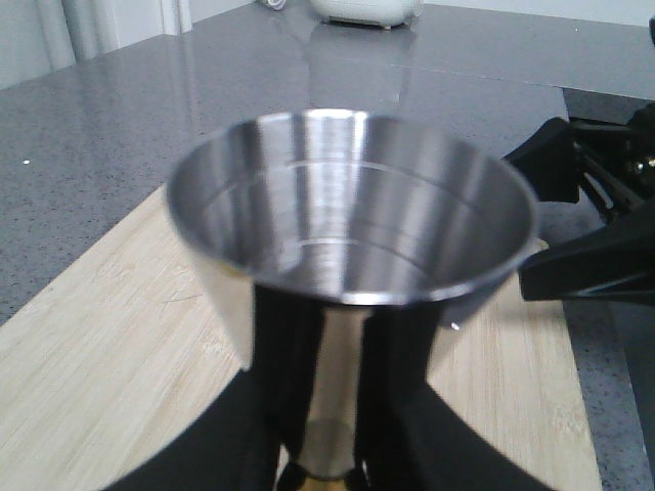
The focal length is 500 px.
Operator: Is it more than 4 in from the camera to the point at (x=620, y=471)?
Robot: yes
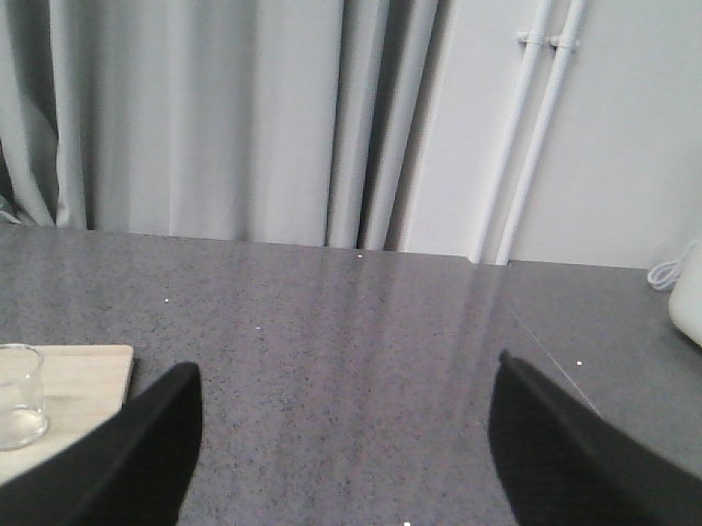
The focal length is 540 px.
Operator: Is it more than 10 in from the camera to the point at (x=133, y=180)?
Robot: yes
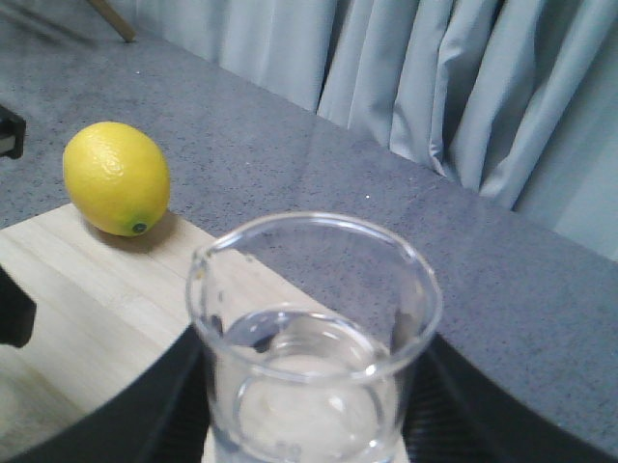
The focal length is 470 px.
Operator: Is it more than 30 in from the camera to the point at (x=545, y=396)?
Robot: no
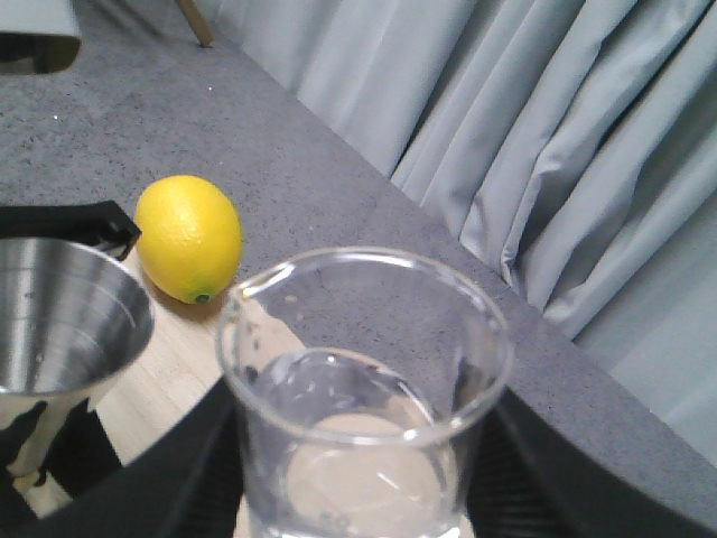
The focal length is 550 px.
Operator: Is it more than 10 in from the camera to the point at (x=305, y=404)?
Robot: no
